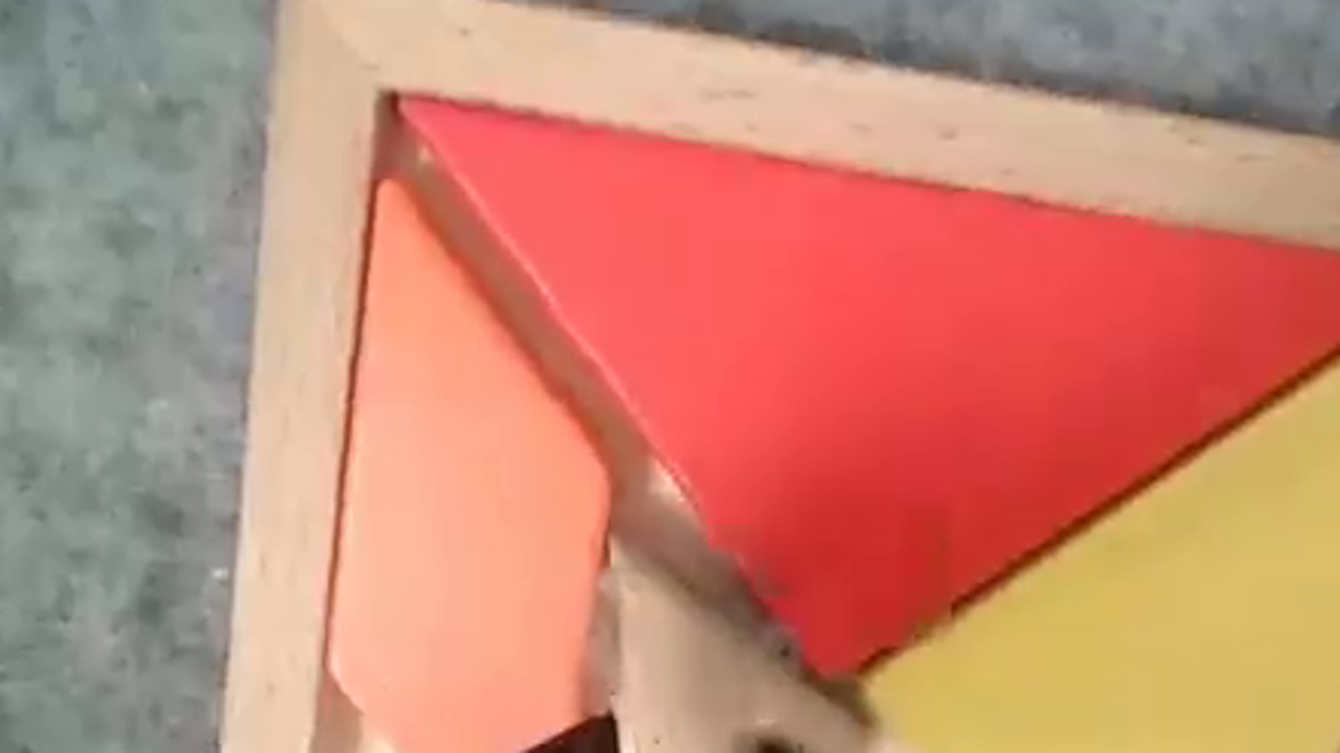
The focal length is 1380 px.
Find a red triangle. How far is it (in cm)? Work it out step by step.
Position in the image: (894, 381)
Edges: (836, 671), (919, 183)
Span in the image = sqrt((919 - 836)**2 + (671 - 183)**2) = 495 px
Physical span ~ 4.9 cm
Depth = focal length * physical span / span in the image = 1380 * 4.9 / 495 = 13.7 cm
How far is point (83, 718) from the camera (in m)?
0.153
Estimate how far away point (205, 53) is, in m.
0.135
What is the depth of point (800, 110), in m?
0.128
